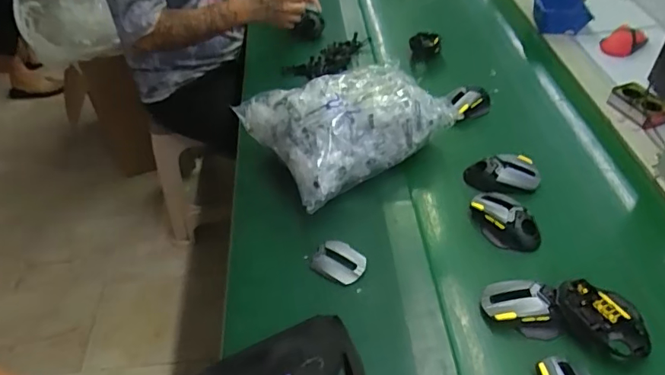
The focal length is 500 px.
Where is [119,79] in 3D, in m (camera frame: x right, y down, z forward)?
(-0.679, -0.343, 1.595)

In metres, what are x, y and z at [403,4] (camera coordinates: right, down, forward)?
(0.208, -0.532, 1.463)

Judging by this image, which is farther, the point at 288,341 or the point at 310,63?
the point at 310,63

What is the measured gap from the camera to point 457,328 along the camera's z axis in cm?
65.5

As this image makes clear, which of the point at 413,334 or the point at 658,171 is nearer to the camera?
the point at 413,334

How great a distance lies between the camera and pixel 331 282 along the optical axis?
728 mm

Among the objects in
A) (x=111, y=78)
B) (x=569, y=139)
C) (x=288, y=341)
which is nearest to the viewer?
(x=288, y=341)

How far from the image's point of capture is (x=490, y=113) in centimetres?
96.1

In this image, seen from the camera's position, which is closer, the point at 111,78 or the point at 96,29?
the point at 96,29

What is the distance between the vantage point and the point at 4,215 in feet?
5.885

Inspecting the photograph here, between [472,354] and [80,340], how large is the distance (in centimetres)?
129.7

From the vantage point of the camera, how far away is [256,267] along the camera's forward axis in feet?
2.498

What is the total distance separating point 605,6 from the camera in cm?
116.6

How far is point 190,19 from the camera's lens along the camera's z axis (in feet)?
3.537

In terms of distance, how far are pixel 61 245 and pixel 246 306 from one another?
128.1 centimetres

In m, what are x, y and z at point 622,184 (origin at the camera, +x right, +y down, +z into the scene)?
(0.468, -0.004, 0.808)

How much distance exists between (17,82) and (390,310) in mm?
2213

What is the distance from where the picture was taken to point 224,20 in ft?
3.672

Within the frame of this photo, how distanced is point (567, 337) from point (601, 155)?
1.167 feet

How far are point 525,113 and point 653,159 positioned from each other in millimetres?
224

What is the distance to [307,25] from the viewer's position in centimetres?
115.8

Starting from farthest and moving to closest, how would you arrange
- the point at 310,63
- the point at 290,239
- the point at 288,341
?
1. the point at 310,63
2. the point at 290,239
3. the point at 288,341

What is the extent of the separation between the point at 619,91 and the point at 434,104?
364 mm
